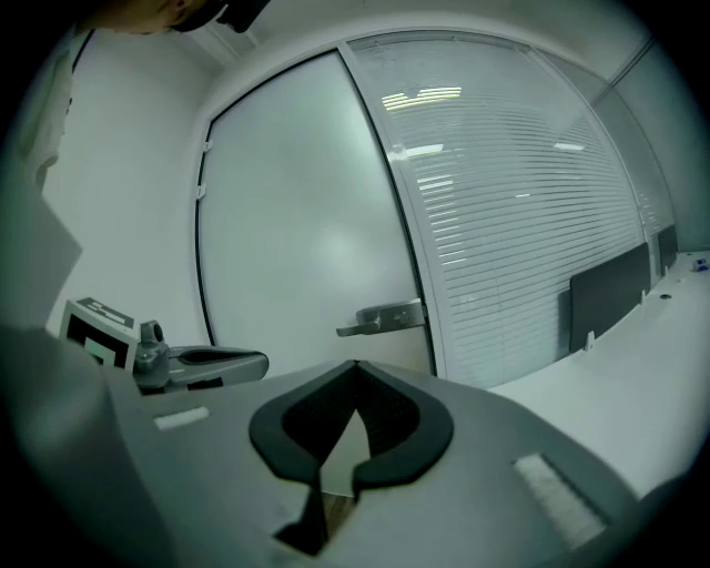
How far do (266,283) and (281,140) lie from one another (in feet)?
1.757

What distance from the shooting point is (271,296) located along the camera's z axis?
19.83 inches

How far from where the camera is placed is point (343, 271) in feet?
1.475

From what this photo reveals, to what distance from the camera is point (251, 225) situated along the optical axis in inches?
20.36

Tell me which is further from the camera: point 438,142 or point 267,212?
point 267,212

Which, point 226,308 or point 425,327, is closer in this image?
point 425,327

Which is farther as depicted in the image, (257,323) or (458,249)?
(257,323)

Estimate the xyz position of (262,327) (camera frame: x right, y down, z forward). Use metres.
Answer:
(-0.323, 0.162, 0.517)

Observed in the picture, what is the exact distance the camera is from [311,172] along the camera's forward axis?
0.462 metres

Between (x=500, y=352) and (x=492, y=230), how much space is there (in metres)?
0.321

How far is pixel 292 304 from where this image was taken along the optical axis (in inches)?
19.17

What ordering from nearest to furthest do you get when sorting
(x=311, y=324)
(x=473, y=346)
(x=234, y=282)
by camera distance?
(x=473, y=346) < (x=311, y=324) < (x=234, y=282)

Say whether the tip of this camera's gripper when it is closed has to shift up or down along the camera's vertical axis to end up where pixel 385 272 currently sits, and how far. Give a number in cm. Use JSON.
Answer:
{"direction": "up", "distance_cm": 7.4}

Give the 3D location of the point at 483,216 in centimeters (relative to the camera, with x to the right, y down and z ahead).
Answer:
(32.0, -16.2, 35.2)

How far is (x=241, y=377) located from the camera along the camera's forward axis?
0.118m

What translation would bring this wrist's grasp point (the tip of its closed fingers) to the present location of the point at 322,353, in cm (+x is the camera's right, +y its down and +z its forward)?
(-9.6, 16.4, 36.4)

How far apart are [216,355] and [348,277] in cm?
34.2

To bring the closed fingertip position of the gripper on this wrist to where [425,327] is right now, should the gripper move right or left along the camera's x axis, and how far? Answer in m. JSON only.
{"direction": "right", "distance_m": 0.185}

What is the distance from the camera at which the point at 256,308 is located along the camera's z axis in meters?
0.520

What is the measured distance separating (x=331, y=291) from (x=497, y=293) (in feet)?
1.441

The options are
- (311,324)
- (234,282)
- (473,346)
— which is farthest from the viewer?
(234,282)

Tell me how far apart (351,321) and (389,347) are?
127 millimetres

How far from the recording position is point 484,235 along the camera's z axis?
355mm

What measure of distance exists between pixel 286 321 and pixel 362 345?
0.245 metres

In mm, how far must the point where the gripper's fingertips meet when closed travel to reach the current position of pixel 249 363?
97

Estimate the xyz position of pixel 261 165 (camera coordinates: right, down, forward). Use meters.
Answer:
(-0.359, -0.432, 0.507)

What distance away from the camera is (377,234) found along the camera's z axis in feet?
1.405
